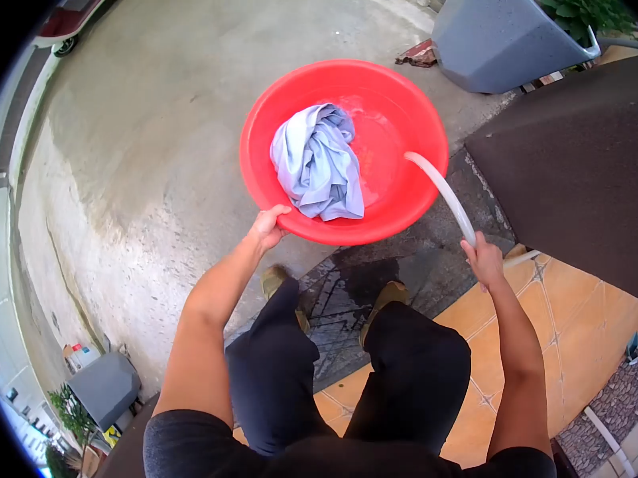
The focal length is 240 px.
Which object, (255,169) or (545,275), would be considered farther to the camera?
(545,275)

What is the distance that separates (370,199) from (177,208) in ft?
2.348

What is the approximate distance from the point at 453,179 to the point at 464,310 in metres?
0.455

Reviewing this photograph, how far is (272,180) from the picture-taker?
59.6cm

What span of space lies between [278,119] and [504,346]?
2.413ft

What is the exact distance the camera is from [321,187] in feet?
1.900

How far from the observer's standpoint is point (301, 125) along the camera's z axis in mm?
580

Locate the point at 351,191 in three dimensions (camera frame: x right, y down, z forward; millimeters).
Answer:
(78, -116, 584)

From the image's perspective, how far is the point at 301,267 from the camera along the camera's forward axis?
73.8 cm

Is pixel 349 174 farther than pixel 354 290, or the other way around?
pixel 354 290

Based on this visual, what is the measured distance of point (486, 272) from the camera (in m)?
0.397

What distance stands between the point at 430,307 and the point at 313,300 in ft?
1.274

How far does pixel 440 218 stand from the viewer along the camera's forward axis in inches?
26.40

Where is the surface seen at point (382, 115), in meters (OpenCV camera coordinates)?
(0.178, -0.363, 0.628)

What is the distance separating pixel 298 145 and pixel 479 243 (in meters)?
0.470

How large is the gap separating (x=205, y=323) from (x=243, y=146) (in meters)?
0.413

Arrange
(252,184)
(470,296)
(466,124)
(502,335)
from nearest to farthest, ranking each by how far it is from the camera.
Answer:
(502,335) → (252,184) → (466,124) → (470,296)

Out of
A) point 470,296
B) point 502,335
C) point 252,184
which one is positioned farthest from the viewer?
point 470,296

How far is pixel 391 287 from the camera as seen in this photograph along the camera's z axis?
2.277 ft

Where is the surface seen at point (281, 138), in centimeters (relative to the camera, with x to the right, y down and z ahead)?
(-10.2, -25.9, 59.0)

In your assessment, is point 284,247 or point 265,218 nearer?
point 265,218

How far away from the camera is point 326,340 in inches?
30.70

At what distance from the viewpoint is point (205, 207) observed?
0.796 meters
